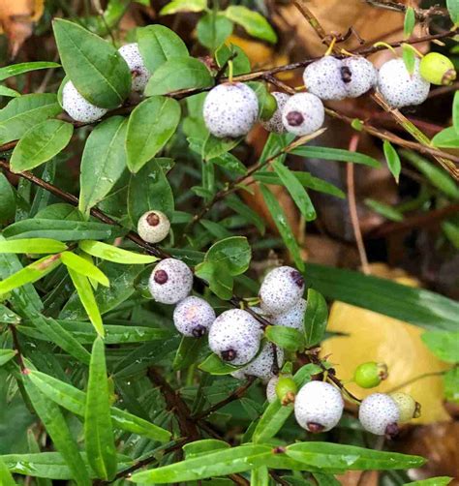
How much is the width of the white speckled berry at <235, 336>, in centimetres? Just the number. 1.0
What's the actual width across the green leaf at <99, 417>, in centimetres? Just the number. 0.5
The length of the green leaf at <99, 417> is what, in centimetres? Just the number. 2.6
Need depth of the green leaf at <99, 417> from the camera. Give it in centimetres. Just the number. 19.5
